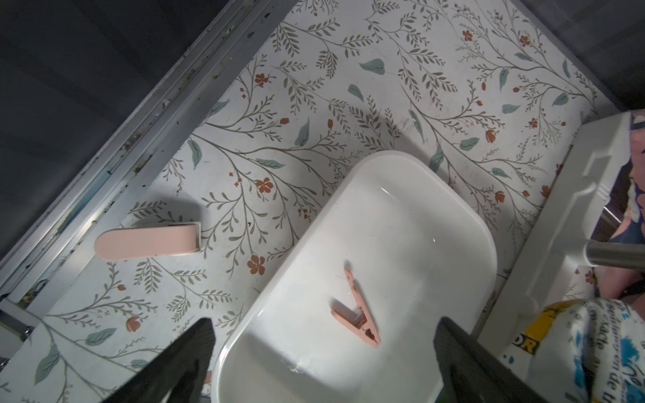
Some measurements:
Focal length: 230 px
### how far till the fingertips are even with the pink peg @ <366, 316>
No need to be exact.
About 0.09 meters

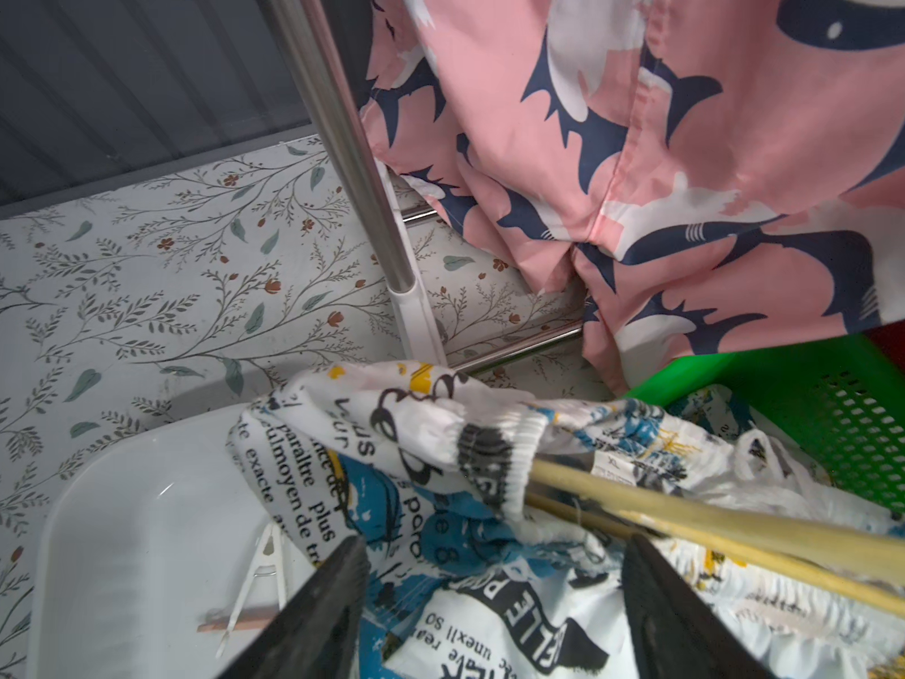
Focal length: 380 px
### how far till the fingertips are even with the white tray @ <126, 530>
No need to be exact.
About 0.13 meters

